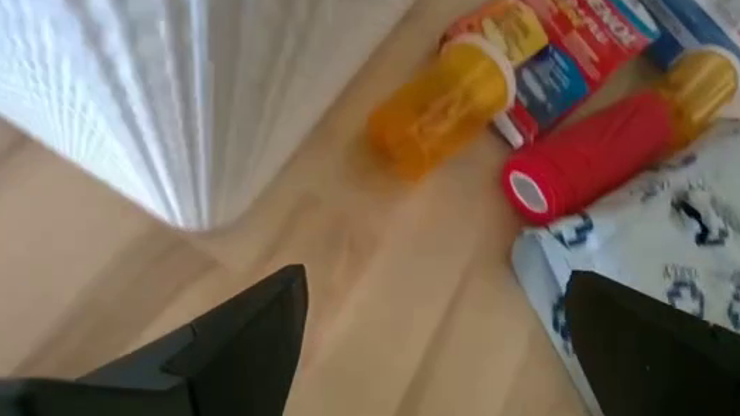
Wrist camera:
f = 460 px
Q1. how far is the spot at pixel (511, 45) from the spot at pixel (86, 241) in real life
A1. 22.7 centimetres.

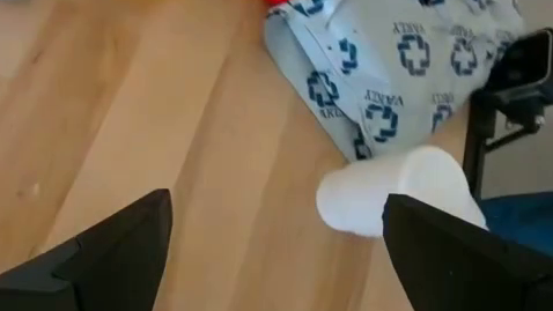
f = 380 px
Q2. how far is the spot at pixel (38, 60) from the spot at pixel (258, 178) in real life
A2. 12.4 centimetres.

